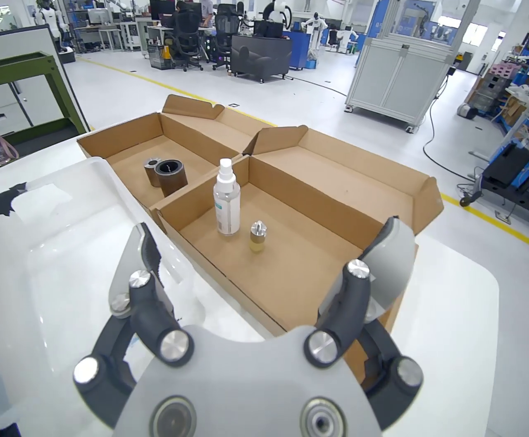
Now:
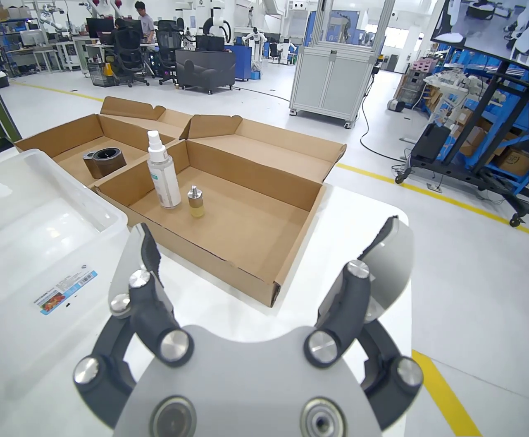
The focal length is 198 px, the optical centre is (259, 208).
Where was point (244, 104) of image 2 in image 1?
[296, 95]
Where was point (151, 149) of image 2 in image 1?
[220, 179]
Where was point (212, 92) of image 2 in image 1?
[264, 81]
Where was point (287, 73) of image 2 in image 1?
[345, 63]
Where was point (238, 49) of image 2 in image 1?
[296, 35]
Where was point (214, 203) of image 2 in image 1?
[275, 236]
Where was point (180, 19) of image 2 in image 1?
[240, 3]
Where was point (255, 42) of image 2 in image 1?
[314, 28]
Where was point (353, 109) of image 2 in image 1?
[420, 112]
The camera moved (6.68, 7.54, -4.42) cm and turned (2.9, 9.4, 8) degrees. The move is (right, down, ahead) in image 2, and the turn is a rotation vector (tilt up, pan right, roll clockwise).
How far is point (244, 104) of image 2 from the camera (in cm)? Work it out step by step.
In image 1: (296, 95)
Lens distortion: small
With the camera's turn undone = (296, 95) rotated by (-2.9, -9.4, -8) degrees = (248, 107)
Shift in x = 248 − 244 = 4 px, too small to triangulate
Depth ≈ 294.8 cm
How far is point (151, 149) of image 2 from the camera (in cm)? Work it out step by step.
In image 1: (220, 179)
Lens distortion: small
With the camera's turn undone = (220, 179) rotated by (-2.9, -9.4, -8) degrees = (182, 196)
Shift in y = 196 − 149 = 47 px
Pixels from centre = 196 − 208 = -12 px
Depth = (focal length × move down − pixels from centre × move ahead) / shift = (198 × 7.54 − (-12) × (-4.42)) / 47 = (1492.92 − 53.04) / 47 = 1439.88 / 47 = 30.6 cm
